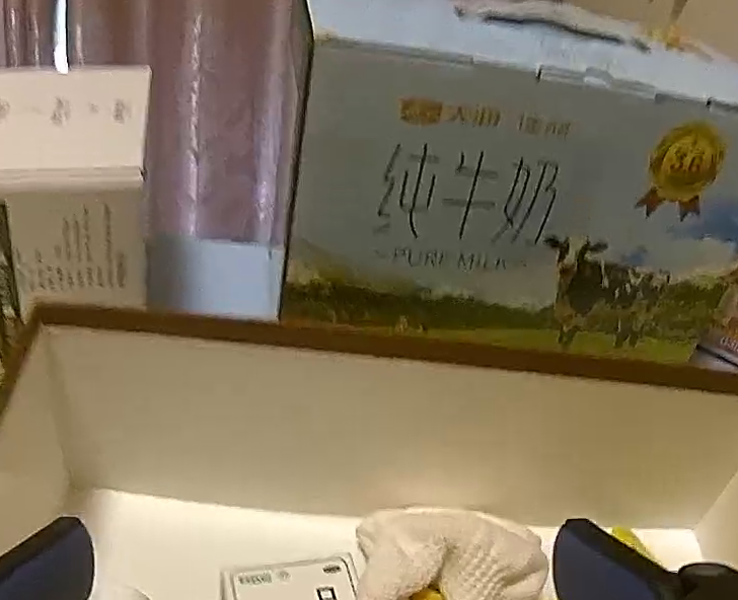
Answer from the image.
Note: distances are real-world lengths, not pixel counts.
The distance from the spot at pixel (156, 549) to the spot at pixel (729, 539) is 29.2 cm.
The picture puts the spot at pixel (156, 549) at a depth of 32.9 cm.
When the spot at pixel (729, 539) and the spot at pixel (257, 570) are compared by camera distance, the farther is the spot at pixel (729, 539).
